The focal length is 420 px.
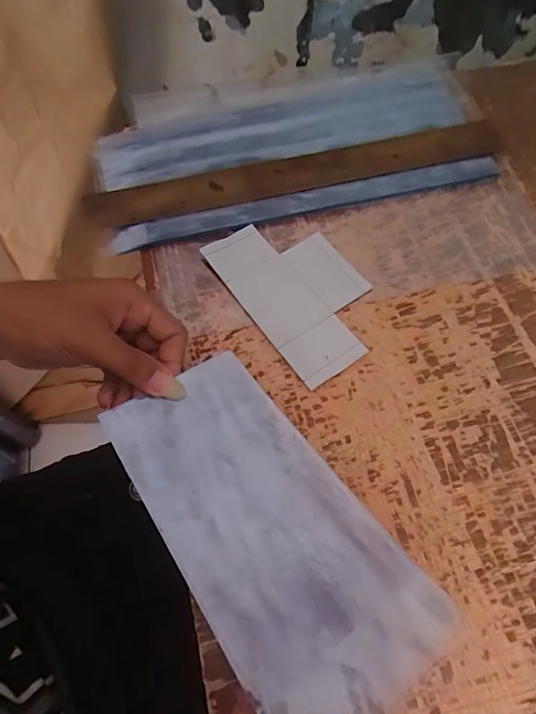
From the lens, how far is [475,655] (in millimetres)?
255

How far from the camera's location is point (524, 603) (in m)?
0.267

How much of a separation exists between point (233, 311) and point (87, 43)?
1.956 feet

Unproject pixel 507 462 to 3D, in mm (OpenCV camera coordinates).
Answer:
(174, 77, 307)

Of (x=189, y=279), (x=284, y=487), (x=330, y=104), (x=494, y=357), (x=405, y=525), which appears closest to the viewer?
(x=284, y=487)

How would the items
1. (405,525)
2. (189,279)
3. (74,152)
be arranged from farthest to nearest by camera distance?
(74,152)
(189,279)
(405,525)

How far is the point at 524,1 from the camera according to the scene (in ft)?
2.583

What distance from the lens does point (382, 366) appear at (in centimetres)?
34.2

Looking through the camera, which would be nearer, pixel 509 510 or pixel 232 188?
pixel 509 510

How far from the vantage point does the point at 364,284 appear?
0.376m

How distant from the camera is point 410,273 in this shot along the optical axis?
38.1cm

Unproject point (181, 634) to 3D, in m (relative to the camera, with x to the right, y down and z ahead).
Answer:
(-0.080, 0.258, 0.392)

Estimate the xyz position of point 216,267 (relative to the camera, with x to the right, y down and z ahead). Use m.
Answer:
(-0.046, -0.080, 0.380)

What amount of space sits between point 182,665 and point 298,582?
243 millimetres

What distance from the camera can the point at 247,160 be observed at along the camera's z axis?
0.438 m

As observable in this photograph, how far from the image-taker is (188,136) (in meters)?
0.450

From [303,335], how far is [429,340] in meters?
0.104

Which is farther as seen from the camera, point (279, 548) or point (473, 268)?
point (473, 268)

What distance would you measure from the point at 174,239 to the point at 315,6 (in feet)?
1.958

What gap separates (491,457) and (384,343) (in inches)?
4.56

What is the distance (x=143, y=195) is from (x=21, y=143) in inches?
17.89

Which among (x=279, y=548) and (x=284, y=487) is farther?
(x=284, y=487)

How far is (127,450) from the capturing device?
10.93 inches
